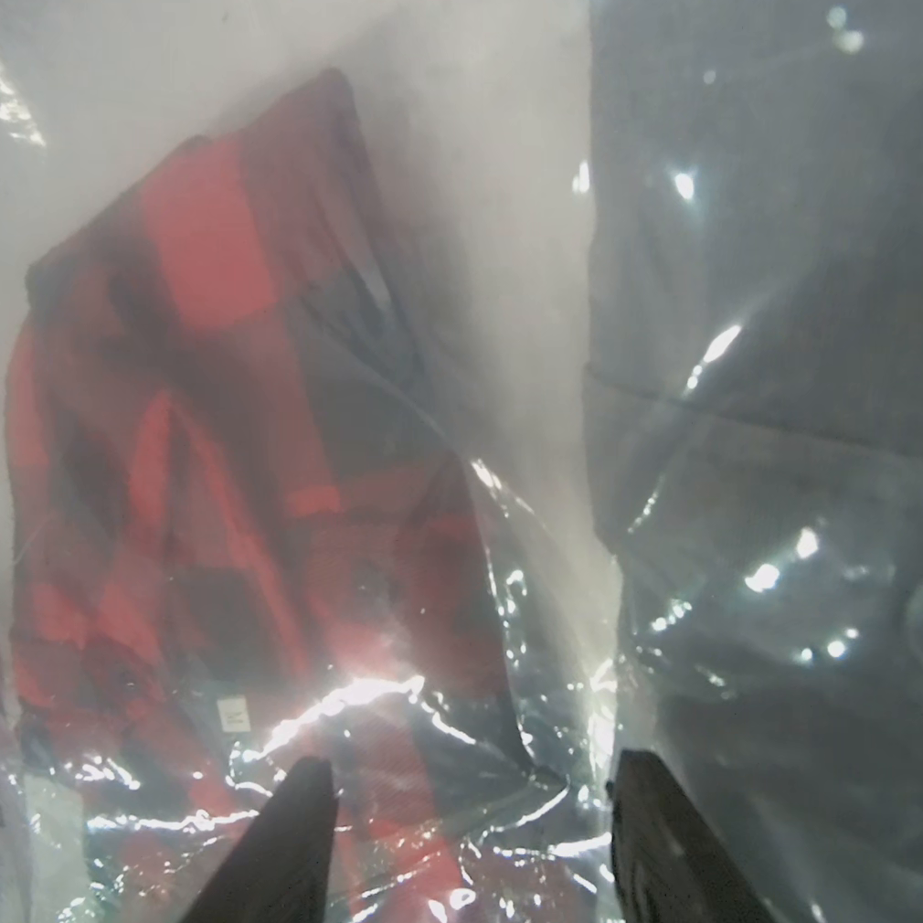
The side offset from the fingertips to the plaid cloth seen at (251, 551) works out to three centimetres to the left.
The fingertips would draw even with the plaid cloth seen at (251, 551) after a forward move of five centimetres.
